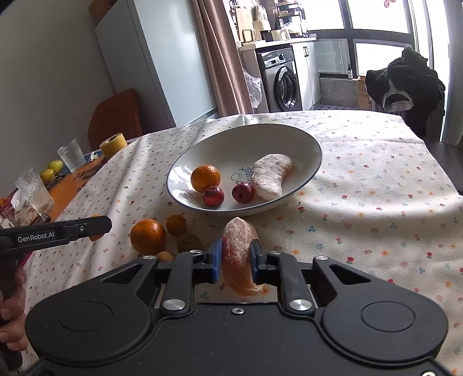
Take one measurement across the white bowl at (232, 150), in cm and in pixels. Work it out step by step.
True size ≈ 19.6 cm
Edges: (167, 190), (321, 151)
Size in the image = √((321 − 167)² + (190 − 151)²) = 159 px
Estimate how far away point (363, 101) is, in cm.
191.0
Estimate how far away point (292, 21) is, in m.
2.015
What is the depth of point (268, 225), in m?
0.229
